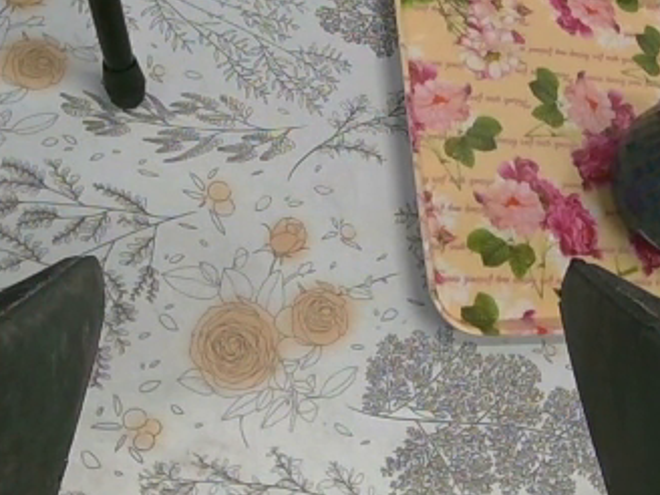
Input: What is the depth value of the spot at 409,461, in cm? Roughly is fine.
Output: Depth: 36 cm.
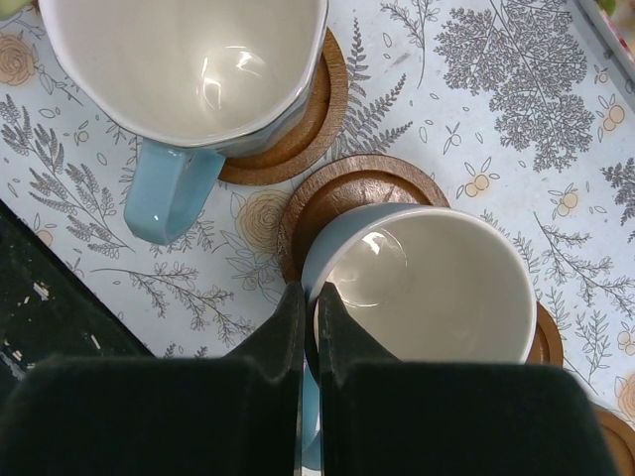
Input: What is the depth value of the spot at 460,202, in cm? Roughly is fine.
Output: Depth: 25 cm.
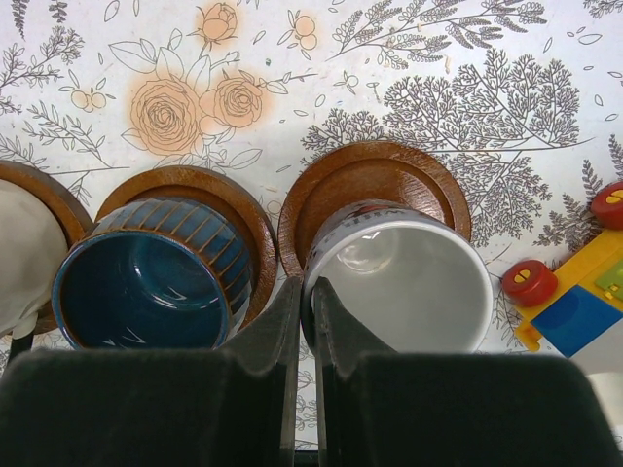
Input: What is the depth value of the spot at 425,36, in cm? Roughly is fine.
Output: Depth: 20 cm.
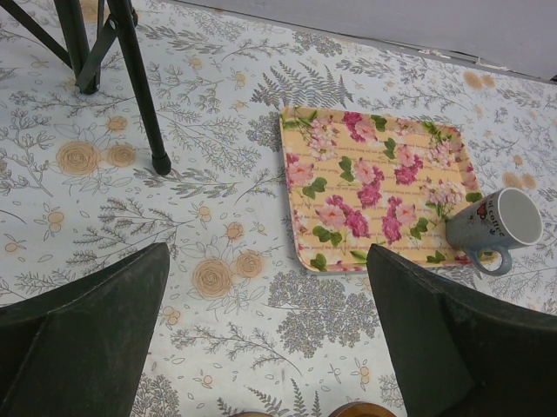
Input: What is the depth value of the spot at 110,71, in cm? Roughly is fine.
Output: Depth: 39 cm.
